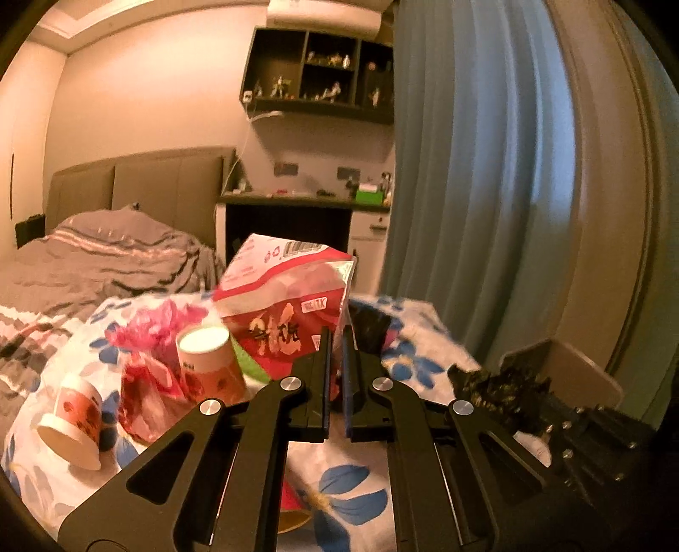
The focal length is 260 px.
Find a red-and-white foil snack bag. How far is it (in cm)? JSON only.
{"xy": [279, 290], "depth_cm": 15.5}
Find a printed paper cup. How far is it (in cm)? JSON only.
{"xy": [211, 370], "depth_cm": 19.1}
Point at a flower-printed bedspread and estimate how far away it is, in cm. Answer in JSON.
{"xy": [340, 478], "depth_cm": 16.7}
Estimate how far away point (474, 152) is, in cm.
72.0
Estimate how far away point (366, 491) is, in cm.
15.6
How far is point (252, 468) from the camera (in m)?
0.045
